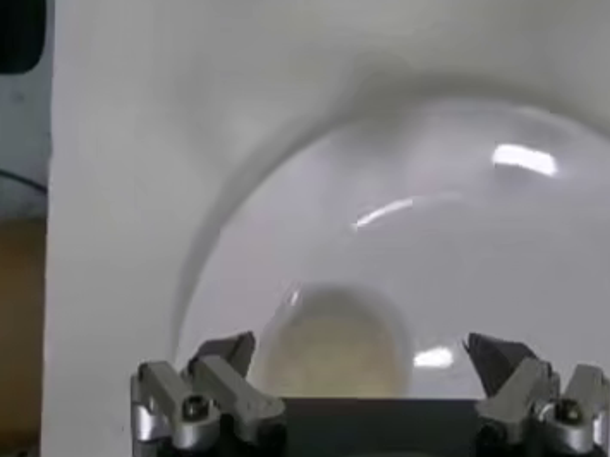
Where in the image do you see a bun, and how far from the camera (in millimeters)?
(334,346), 317 millimeters

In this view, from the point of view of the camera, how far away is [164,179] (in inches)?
12.77

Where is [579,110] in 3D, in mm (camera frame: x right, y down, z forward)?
(156, -67, 307)

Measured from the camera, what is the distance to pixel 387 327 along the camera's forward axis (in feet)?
1.038

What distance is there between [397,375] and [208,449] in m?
0.189

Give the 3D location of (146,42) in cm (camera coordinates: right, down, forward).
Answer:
(-9.1, -10.8, 32.7)

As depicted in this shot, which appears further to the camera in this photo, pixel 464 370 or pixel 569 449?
pixel 464 370

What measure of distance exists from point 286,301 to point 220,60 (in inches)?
5.61

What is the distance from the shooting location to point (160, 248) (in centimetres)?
32.4

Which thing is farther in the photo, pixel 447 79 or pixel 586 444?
pixel 447 79

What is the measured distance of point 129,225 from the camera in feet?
1.066

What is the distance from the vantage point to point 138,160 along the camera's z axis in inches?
12.80

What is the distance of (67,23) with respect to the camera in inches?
13.00

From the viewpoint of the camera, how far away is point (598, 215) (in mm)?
309

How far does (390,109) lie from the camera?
31.4 centimetres

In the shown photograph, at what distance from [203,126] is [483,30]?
170 millimetres

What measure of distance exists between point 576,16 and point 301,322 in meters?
0.237

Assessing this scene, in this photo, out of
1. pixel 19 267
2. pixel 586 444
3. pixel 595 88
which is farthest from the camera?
pixel 19 267
